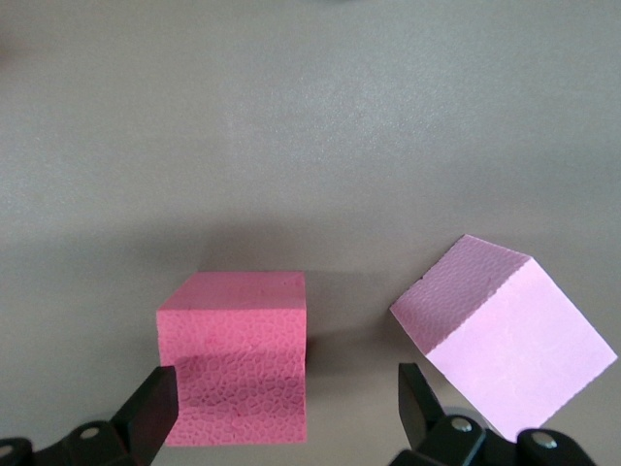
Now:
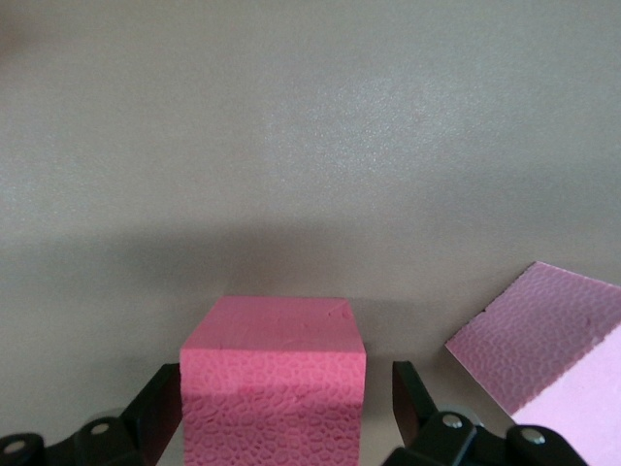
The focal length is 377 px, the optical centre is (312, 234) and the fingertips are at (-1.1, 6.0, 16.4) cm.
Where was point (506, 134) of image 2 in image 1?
[434, 126]
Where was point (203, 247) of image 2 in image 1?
[177, 230]
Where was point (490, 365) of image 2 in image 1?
[418, 320]
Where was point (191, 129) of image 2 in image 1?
[162, 129]
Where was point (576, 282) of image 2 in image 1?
[488, 249]
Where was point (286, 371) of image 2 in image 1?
[242, 325]
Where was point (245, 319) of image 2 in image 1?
[212, 289]
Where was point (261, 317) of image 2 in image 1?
[226, 287]
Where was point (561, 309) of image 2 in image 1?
[473, 271]
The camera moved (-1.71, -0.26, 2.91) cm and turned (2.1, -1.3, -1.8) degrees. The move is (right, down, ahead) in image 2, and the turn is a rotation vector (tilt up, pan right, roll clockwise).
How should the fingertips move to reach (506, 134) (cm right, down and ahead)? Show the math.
Same point in image 1: (434, 126)
Lens distortion: small
With the camera's turn undone = (434, 126) rotated by (-2.1, 1.3, 1.8) degrees = (445, 144)
Disparity in x = 445 - 506 = -61 px
Pixels from centre = 445 - 312 = 133 px
Depth = (focal length * move right - pixels from centre * move ahead) / disparity = (377 * (-1.71) - 133 * 2.91) / (-61) = (-644.67 - 387.03) / (-61) = -1031.7 / (-61) = 16.9 cm
Right of the camera = (x - centre x) * depth / focal length = (506 - 312) * 16.9 / 377 = 8.7 cm
Down from the camera = (y - centre y) * depth / focal length = (134 - 234) * 16.9 / 377 = -4.5 cm
Offset = (right, down, depth) - fingertips = (8.7, -4.5, 16.9) - (-1.1, 6.0, 16.4) = (9.8, -10.5, 0.5) cm
If I closed now, would that point be between the fingertips? no
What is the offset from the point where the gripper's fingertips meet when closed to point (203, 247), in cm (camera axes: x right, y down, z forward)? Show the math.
Same point in image 1: (177, 230)
Lens distortion: small
With the camera's turn undone = (177, 230) rotated by (-2.1, 1.3, 1.8) degrees = (187, 240)
Disparity in x = 187 - 203 = -16 px
Pixels from centre = 187 - 312 = -125 px
Depth = (focal length * move right - pixels from centre * move ahead) / disparity = (377 * (-1.71) - (-125) * 2.91) / (-16) = (-644.67 - (-363.75)) / (-16) = -280.92 / (-16) = 17.6 cm
Right of the camera = (x - centre x) * depth / focal length = (203 - 312) * 17.6 / 377 = -5.1 cm
Down from the camera = (y - centre y) * depth / focal length = (247 - 234) * 17.6 / 377 = 0.6 cm
Offset = (right, down, depth) - fingertips = (-5.1, 0.6, 17.6) - (-1.1, 6.0, 16.4) = (-4.0, -5.4, 1.2) cm
If I closed now, would that point be between the fingertips? no
